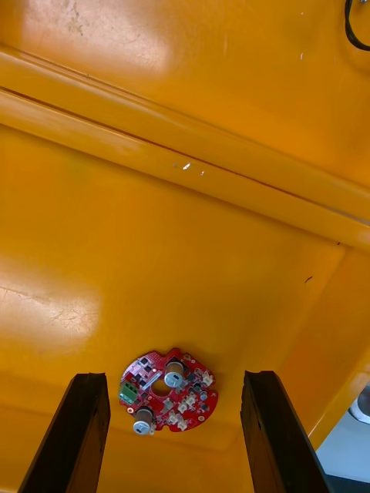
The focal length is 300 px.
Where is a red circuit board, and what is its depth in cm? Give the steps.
Pixel: (140, 375)
Opposite edges: (130, 364), (209, 417)
Apparent size = √((209 − 130)² + (417 − 364)²) = 95 px
Actual size ≈ 9.3 cm
Distance from the camera = focal length × actual size / apparent size = 300 × 9.3 / 95 = 29.4 cm
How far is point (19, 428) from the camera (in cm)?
28.7
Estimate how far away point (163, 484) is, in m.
0.291
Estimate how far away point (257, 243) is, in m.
0.243
